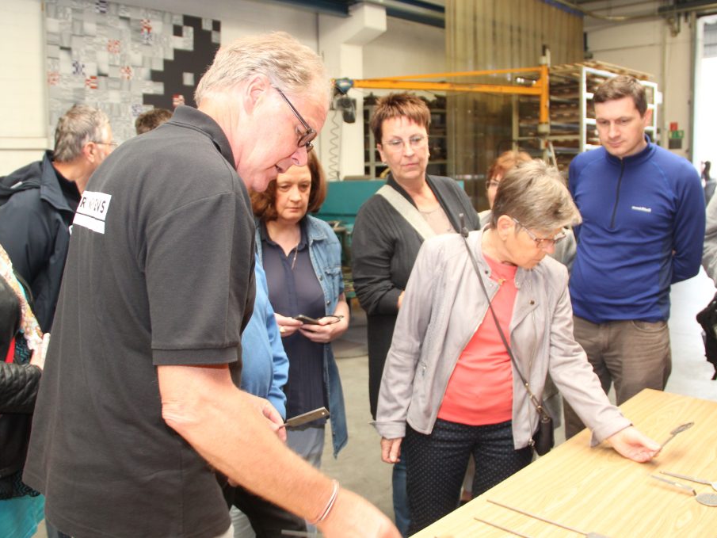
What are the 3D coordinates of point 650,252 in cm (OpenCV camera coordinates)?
(111, -6, 251)

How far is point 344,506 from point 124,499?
0.34 meters

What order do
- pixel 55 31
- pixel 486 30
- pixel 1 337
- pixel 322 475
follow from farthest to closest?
pixel 486 30
pixel 55 31
pixel 1 337
pixel 322 475

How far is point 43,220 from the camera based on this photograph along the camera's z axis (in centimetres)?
238

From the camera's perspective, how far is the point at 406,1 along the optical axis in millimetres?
8277

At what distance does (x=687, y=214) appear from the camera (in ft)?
8.19

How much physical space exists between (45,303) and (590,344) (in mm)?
2068

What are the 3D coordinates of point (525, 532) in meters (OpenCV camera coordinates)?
(0.35, 0.54, 1.37)

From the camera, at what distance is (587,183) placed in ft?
8.72

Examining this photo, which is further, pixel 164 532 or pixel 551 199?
pixel 551 199

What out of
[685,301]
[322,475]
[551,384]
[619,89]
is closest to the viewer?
[322,475]

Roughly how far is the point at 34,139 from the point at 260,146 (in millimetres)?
5240

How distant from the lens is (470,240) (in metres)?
1.99

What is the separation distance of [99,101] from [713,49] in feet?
31.5

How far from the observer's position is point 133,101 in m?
6.20

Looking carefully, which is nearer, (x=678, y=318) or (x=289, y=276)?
(x=289, y=276)

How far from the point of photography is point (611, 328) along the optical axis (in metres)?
2.55

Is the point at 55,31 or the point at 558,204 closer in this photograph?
the point at 558,204

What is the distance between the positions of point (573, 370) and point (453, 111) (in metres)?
6.91

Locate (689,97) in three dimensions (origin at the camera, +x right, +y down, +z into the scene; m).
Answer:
(5.26, -2.72, 10.51)

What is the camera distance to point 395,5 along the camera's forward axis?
810 centimetres

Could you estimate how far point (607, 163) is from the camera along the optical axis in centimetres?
263

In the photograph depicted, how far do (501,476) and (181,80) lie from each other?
18.7 ft
